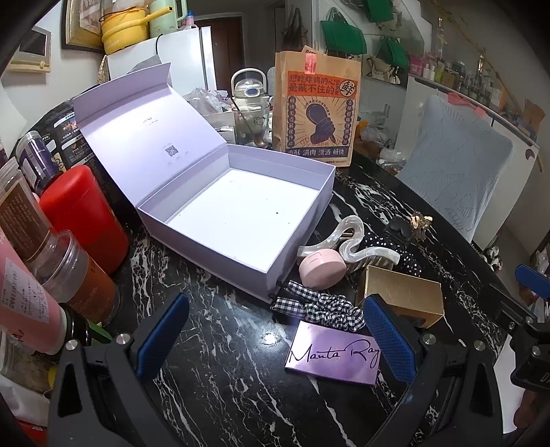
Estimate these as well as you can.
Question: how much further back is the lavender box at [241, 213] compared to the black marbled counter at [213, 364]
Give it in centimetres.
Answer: 14.6 centimeters

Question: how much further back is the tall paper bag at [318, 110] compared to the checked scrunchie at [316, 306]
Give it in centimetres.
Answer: 13.2 centimeters

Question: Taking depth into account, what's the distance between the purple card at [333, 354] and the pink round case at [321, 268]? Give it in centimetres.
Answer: 8.6 centimeters

